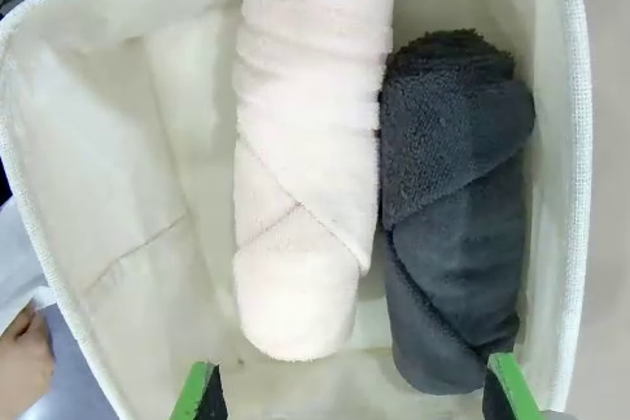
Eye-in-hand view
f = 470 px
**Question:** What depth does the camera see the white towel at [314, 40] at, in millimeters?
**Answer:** 205 millimeters.

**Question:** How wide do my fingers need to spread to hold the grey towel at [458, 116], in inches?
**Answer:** 2.8 inches.

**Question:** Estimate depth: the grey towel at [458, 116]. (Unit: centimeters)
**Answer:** 20.1 centimeters.

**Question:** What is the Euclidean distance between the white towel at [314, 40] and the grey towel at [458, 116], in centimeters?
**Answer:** 7.5 centimeters.

